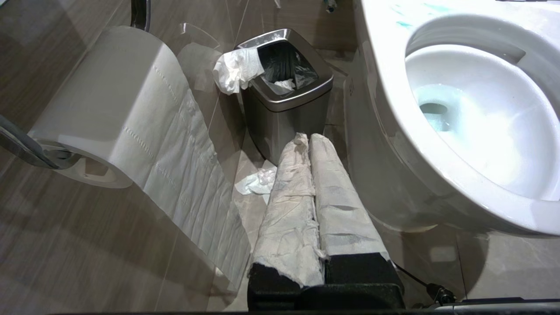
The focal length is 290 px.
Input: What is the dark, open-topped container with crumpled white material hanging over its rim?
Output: It is a trash bin.
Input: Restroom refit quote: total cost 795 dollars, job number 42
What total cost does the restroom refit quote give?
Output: The total cost is 795 dollars.
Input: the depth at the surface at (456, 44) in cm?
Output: 57
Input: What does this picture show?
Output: It shows a taped two-finger gripper in a bathroom with a toilet, a trash bin and a hanging roll of toilet paper.
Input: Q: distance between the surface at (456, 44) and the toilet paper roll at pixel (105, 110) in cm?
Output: 65
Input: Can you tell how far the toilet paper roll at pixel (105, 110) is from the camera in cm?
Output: 17
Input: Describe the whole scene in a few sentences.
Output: A gripper with two fingers wrapped in worn, pale tape reaches into a bathroom. A white toilet is on the right, and a roll of toilet paper hangs on the left with a long strip trailing down. Between them is a small bin with crumpled white material over its rim, and more white scraps lie on the floor.
